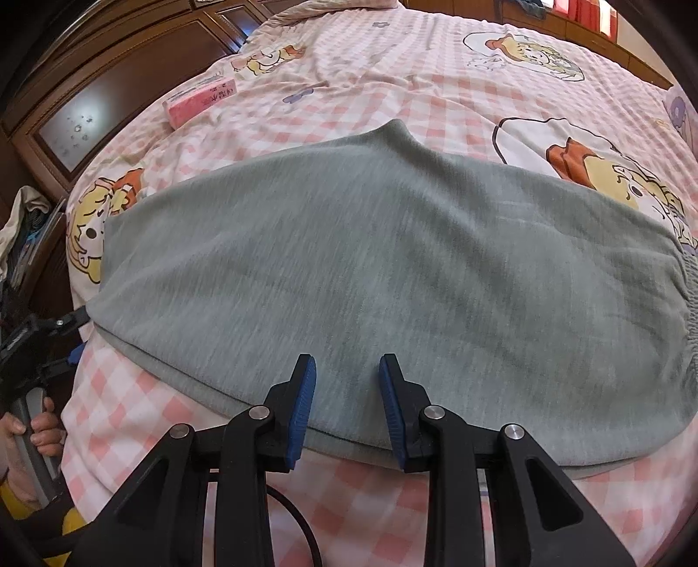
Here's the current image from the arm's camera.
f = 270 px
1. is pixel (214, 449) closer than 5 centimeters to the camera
No.
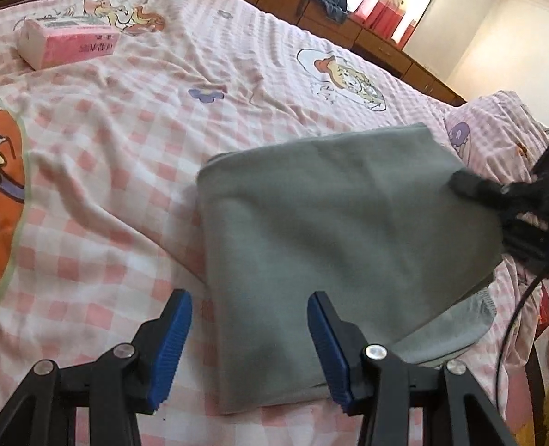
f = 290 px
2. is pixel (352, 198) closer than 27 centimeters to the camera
Yes.
